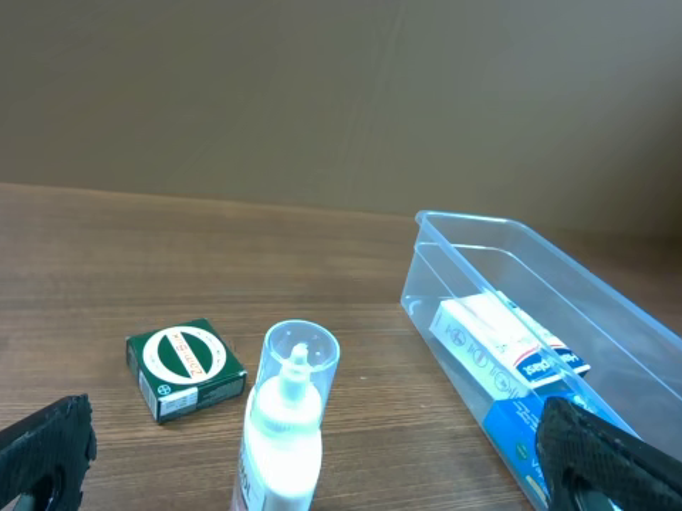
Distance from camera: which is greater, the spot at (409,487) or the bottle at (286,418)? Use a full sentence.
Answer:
Comparing the spot at (409,487) with the bottle at (286,418), the object at greater depth is the spot at (409,487).
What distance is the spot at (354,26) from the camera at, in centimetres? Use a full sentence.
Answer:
In this image, the depth of the spot at (354,26) is roughly 54.1 cm.
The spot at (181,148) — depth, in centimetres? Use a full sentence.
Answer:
In camera coordinates, the spot at (181,148) has a depth of 55.9 cm.
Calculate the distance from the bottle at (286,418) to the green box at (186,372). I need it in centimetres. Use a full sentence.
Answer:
The segment joining the bottle at (286,418) and the green box at (186,372) has a length of 15.4 cm.
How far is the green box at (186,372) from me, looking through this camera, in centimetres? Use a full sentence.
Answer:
The z-distance from the camera to the green box at (186,372) is 30.3 cm.
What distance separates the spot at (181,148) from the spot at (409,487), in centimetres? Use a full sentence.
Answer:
Going straight from the spot at (181,148) to the spot at (409,487) covers 45.4 cm.
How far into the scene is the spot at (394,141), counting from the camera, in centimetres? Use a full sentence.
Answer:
The distance between the lens and the spot at (394,141) is 63.8 cm.
